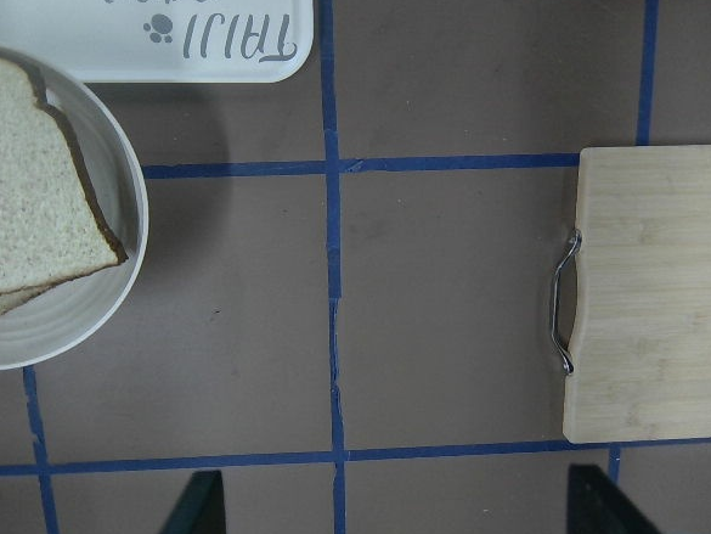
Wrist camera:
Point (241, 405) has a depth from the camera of 46 centimetres.
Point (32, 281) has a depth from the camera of 31 centimetres.
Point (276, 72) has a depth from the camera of 41 centimetres.
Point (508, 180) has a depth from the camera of 44 centimetres.
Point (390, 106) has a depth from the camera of 42 centimetres.
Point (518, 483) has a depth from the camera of 49 centimetres.
